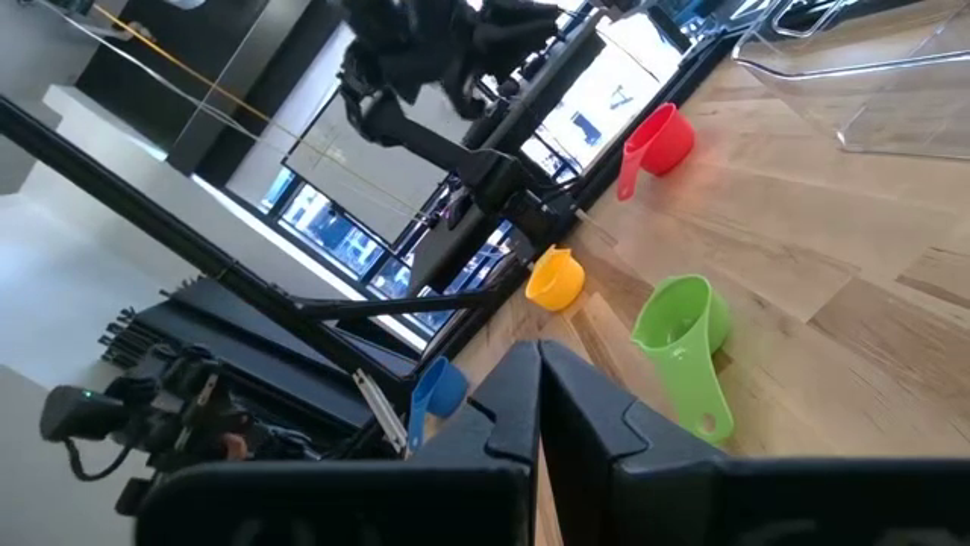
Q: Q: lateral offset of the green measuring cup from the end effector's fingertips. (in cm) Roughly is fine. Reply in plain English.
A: To be in line with the green measuring cup, the fingertips should slide 13cm right.
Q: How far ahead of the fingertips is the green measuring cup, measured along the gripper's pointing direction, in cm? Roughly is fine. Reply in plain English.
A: Counting only the direction the gripper points, the green measuring cup is ahead of the jaw tips by 24cm.
